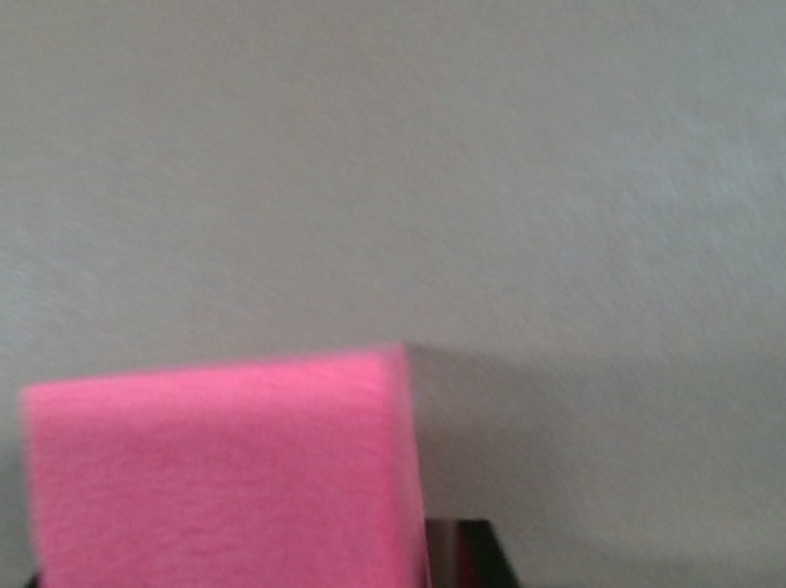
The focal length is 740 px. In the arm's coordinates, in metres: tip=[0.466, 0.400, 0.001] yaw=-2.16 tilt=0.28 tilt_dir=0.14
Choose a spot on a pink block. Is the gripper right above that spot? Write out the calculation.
Pink block: pixel (227, 514)
Going straight down, the gripper lands at: (283, 543)
Offset right in the picture ≈ 0.001 m
Offset up in the picture ≈ 0.016 m
Picture right, in the arm's axes = (cos(yaw), sin(yaw)) = (cos(-2.16), sin(-2.16)) = (-0.556, -0.831)
Picture up, in the arm's axes = (-sin(yaw), cos(yaw)) = (0.831, -0.556)
Move = offset right × picture right + offset up × picture up = 0.001 × (-0.556, -0.831) + 0.016 × (0.831, -0.556) = (0.013, -0.010) m
Goal = tip + move = (0.466, 0.400) + (0.013, -0.010) = (0.479, 0.390) m
Length of the move = √(0.013² + (-0.010)²) = 0.016 m
Lined up (within 0.02 m)? 0.016 < 0.02, so yes
